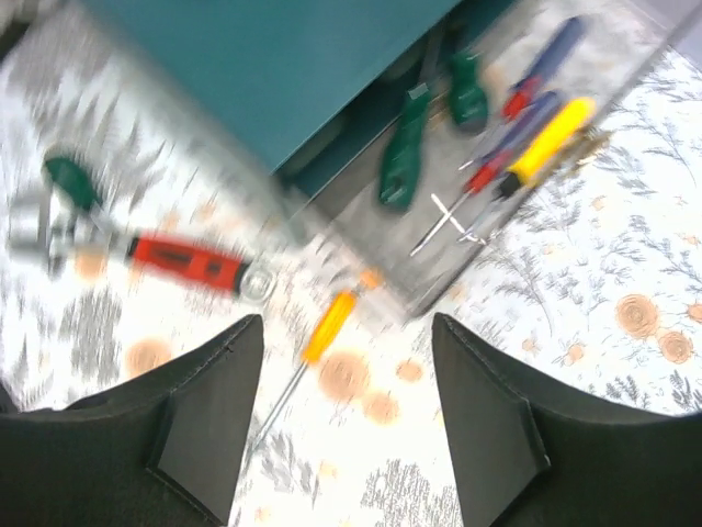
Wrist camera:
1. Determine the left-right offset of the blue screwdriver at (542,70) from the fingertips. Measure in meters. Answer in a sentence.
The side offset from the fingertips to the blue screwdriver at (542,70) works out to 0.143 m to the right.
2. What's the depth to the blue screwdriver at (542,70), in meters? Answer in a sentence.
From the viewpoint of this photo, the blue screwdriver at (542,70) is 0.319 m away.
